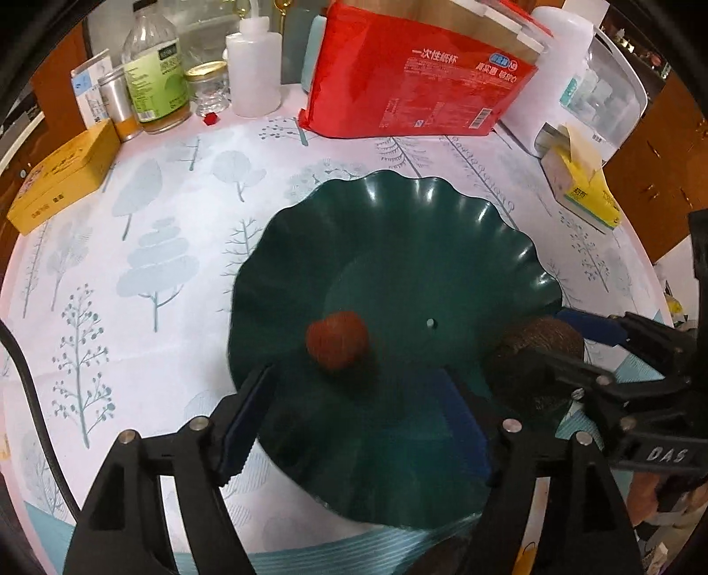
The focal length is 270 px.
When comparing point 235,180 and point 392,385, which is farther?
point 235,180

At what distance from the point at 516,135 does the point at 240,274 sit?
462mm

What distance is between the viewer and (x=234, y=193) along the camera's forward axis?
0.200m

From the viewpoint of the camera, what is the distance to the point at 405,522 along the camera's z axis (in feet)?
0.339

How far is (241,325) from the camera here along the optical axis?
135 millimetres

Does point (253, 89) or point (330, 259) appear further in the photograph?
point (253, 89)

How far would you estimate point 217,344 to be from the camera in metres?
0.151

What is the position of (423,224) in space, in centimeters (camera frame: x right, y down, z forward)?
(5.5, -5.8, 20.0)

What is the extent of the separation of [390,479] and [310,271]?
132 mm

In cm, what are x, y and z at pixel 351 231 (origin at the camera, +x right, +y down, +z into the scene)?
(-0.1, -4.7, 18.5)

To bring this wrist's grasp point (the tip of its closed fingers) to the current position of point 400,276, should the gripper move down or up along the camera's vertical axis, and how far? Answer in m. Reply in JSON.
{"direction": "up", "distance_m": 0.050}

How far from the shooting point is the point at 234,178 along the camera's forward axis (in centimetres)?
20.7

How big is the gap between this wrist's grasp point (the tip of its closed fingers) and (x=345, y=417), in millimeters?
31

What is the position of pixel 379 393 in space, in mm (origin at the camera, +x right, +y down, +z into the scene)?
(15, 54, 149)

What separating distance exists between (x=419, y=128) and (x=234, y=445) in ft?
1.084

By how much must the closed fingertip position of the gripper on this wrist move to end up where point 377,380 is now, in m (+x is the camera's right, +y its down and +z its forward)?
(0.015, 0.012, 0.022)

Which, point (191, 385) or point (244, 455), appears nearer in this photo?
point (244, 455)

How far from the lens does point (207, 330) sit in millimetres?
153

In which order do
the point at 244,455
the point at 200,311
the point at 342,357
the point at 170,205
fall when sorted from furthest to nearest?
the point at 170,205
the point at 200,311
the point at 342,357
the point at 244,455

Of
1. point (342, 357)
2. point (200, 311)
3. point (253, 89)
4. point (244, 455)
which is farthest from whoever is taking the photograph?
point (253, 89)

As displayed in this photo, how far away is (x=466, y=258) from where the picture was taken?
0.646ft

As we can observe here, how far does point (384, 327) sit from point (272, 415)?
8.4 cm

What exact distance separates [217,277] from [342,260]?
86 mm

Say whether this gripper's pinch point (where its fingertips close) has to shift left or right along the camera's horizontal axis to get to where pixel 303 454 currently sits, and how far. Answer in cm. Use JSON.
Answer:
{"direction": "left", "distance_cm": 2.4}

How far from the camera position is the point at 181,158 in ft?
0.697

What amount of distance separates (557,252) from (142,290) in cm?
39.3

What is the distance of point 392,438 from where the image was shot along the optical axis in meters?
0.140
